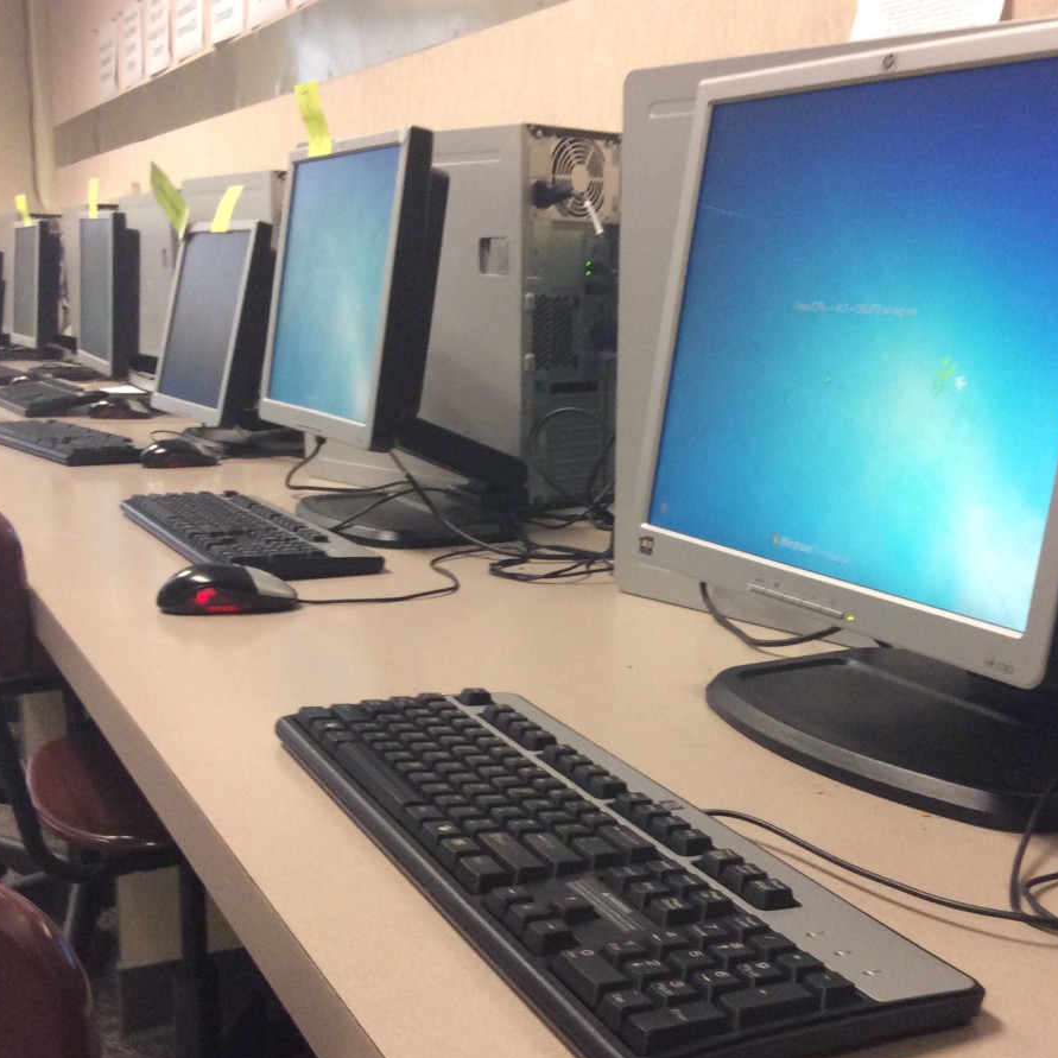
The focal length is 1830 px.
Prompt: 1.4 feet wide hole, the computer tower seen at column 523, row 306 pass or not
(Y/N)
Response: Y.

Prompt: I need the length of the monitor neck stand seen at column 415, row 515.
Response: Approximately 0.7 feet.

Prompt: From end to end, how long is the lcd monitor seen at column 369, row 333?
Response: Approximately 1.3 feet.

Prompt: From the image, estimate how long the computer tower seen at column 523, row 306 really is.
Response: Approximately 1.2 feet.

